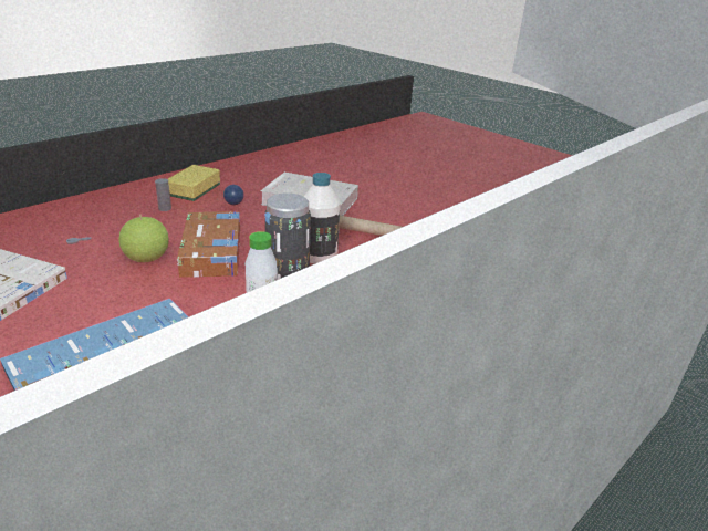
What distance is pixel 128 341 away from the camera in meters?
0.75

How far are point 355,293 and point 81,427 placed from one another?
15.8 cm

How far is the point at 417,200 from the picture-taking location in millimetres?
1249

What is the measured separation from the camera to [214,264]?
0.92m

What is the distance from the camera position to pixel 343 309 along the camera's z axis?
0.33 m

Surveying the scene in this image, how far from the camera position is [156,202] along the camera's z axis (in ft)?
3.82

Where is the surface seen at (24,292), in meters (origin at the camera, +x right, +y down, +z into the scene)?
(-0.490, 0.040, 0.824)

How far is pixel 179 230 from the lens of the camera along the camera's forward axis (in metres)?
1.06

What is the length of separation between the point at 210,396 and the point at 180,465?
39mm

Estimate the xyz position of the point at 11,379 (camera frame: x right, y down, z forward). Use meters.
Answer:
(-0.416, 0.139, 0.672)

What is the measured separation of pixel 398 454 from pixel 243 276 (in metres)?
0.54

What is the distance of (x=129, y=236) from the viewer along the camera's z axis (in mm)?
911

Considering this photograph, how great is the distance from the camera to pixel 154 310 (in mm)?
813

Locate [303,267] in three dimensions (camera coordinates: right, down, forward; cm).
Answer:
(-8.1, 0.3, 90.2)

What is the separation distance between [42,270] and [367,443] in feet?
2.27

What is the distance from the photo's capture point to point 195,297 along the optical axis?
2.877 ft

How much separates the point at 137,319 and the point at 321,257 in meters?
0.33
